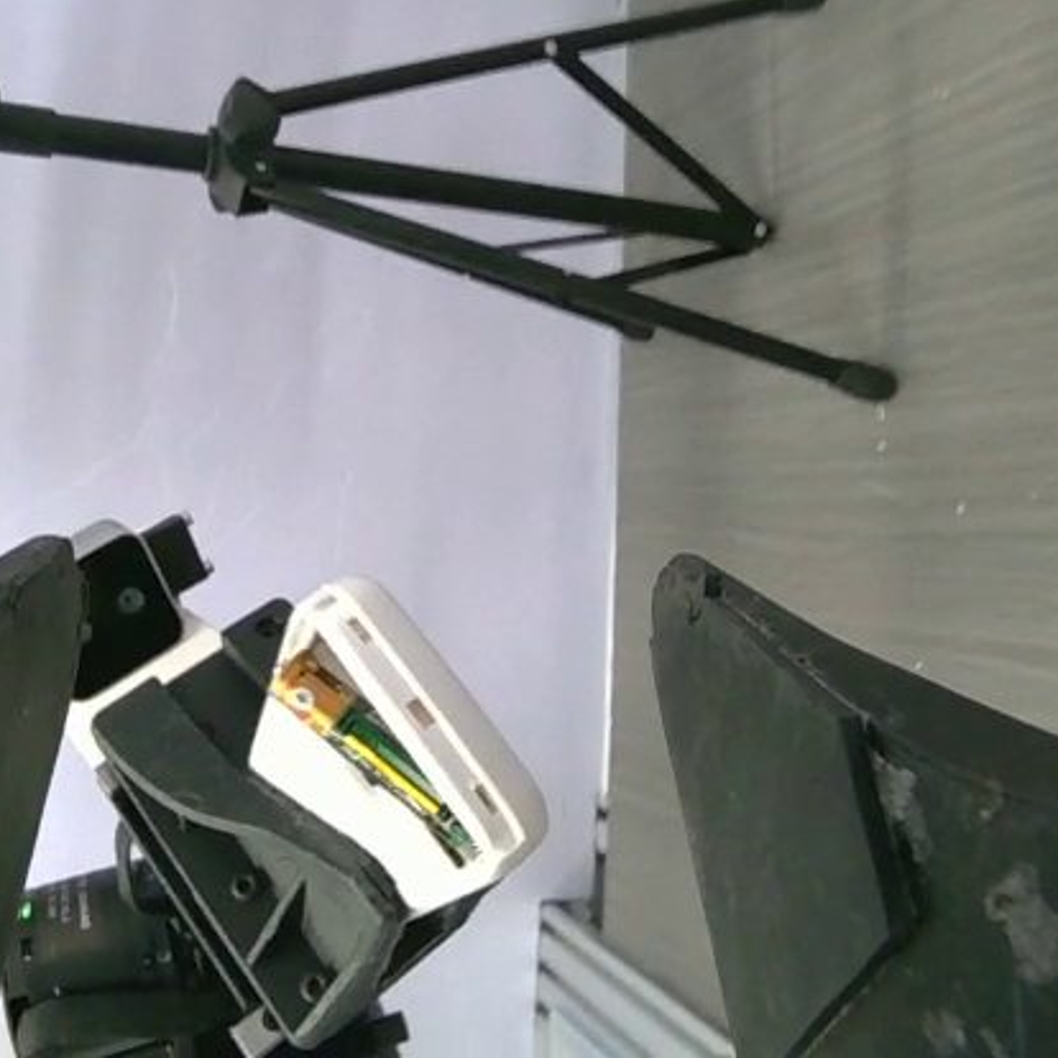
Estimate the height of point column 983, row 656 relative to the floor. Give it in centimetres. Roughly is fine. 0cm.
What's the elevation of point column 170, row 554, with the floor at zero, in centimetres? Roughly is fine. 34cm.
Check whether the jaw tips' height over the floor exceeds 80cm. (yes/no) No.
